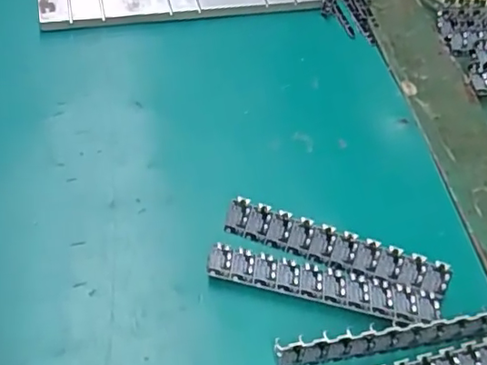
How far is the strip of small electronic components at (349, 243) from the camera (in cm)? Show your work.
Edges: (227, 212), (449, 283)
Physical size: about 11.6 cm
Size in the image = sqrt((449 - 227)^2 + (283 - 212)^2) = 233 px
Focal length: about 560 px
Distance from the camera = focal length * physical size / size in the image = 560 * 11.6 / 233 = 27.9 cm
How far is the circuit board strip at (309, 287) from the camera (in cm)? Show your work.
Edges: (208, 256), (439, 314)
Physical size: about 11.4 cm
Size in the image = sqrt((439 - 208)^2 + (314 - 256)^2) = 238 px
Distance from the camera = focal length * physical size / size in the image = 560 * 11.4 / 238 = 26.8 cm
